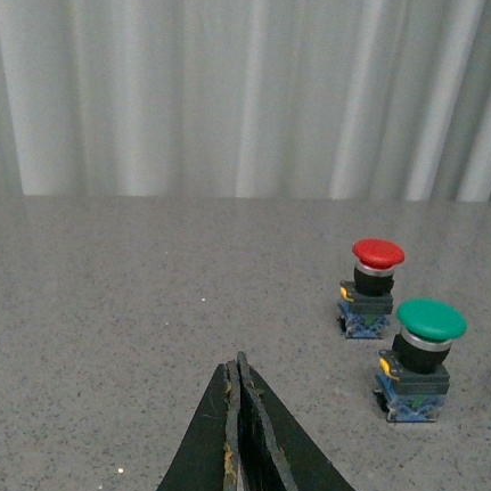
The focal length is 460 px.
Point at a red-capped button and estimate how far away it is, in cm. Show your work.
Pixel: (376, 253)
Edges: (353, 246), (402, 260)
Span in pixels = sqrt((402 - 353)^2 + (260 - 246)^2) = 51 px
True span: about 3.6 cm
Distance from the camera = focal length * true span / span in pixels = 460 * 3.6 / 51 = 32.5 cm
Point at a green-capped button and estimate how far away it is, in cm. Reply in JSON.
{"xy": [427, 318], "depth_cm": 26.5}
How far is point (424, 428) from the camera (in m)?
0.291
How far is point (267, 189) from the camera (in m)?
0.679
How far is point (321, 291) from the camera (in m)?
0.440
